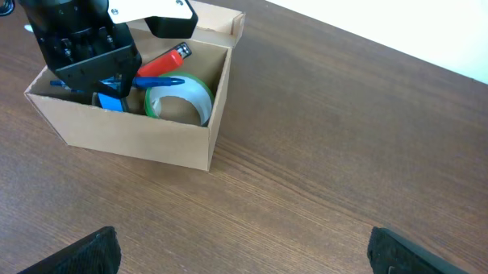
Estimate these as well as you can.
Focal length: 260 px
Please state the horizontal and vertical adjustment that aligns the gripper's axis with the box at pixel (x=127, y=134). left by 0.137 m; down by 0.042 m
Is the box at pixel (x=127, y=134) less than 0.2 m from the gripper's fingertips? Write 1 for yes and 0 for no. 0
